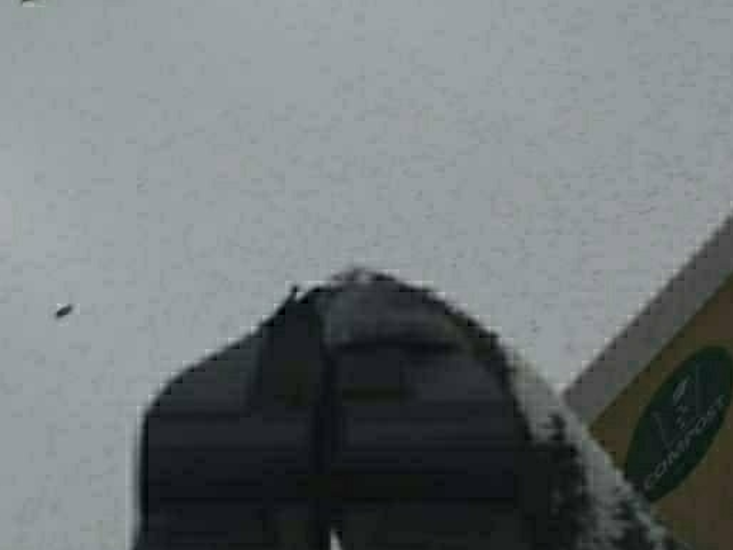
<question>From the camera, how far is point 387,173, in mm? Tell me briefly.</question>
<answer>The z-distance from the camera to point 387,173 is 468 millimetres.</answer>
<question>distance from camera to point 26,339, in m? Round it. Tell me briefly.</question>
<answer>Point 26,339 sits 0.48 metres from the camera.</answer>
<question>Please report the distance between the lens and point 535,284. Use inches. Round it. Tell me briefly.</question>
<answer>Point 535,284 has a depth from the camera of 15 inches.</answer>
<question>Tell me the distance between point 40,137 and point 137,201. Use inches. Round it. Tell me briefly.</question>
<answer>Between point 40,137 and point 137,201, the distance is 6 inches.</answer>
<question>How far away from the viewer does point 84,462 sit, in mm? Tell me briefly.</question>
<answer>Point 84,462 appears at a camera distance of 397 millimetres.</answer>
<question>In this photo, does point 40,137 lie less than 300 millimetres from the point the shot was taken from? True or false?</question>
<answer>false</answer>
